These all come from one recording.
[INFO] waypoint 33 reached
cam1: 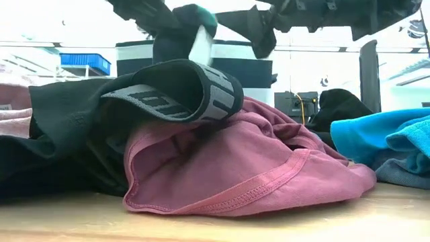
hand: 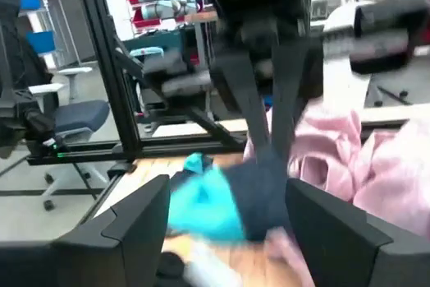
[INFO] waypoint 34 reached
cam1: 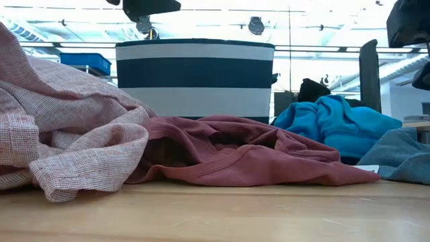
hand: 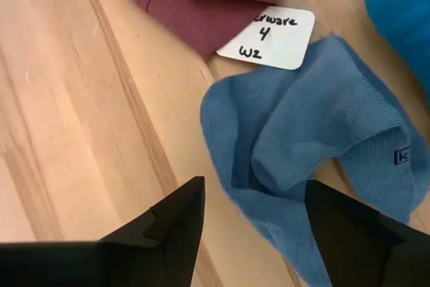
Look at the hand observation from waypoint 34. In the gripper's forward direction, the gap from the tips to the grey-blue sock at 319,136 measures 0.021 m.
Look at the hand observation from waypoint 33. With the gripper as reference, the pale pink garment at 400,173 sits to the right.
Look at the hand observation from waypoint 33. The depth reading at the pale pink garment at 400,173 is 0.193 m.
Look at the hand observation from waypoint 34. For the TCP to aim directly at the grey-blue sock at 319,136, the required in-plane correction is 0.031 m right and 0.017 m up.
